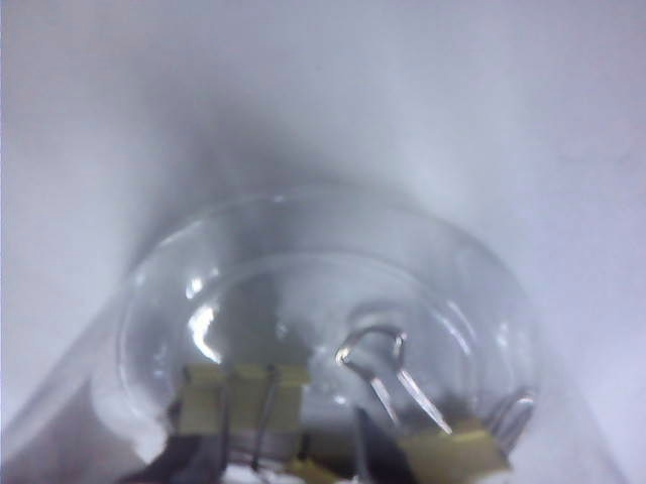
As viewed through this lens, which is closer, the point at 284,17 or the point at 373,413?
the point at 284,17

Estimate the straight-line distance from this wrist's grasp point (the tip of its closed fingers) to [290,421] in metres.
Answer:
0.01

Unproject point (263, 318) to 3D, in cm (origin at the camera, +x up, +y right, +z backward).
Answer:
(-1.6, -1.5, -9.9)

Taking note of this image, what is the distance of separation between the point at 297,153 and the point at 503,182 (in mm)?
39

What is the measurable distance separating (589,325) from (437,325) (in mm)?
35

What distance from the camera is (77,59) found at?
0.08 meters

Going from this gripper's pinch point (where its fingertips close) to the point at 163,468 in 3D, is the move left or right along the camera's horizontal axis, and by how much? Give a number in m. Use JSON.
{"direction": "left", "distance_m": 0.020}

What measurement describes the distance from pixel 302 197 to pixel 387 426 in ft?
0.21

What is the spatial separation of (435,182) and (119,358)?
0.271 ft

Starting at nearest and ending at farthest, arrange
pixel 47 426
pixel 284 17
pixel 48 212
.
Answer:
pixel 284 17 → pixel 48 212 → pixel 47 426

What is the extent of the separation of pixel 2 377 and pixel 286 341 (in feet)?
0.26

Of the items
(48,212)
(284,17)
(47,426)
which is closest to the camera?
(284,17)

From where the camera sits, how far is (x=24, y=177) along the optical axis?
9.3 centimetres

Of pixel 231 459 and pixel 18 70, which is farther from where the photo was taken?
pixel 231 459

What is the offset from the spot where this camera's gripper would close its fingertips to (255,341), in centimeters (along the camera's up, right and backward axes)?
(1.6, -0.7, -0.6)

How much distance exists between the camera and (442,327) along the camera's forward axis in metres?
0.10

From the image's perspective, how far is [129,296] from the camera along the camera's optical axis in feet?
0.33

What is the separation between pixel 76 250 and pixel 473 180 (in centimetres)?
8.6

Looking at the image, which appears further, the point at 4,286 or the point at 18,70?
the point at 4,286

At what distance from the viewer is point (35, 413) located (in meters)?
0.12

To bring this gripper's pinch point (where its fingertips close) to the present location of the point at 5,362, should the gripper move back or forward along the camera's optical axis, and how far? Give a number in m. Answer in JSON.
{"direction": "forward", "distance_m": 0.025}

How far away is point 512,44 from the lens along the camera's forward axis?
7.6cm

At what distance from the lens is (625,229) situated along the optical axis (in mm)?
90

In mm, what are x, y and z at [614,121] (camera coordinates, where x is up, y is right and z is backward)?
(21, 49, -80)

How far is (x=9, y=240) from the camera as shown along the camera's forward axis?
3.97 inches

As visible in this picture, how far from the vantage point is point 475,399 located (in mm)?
106

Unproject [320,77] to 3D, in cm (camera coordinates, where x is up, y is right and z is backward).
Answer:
(2.9, -0.2, -8.0)
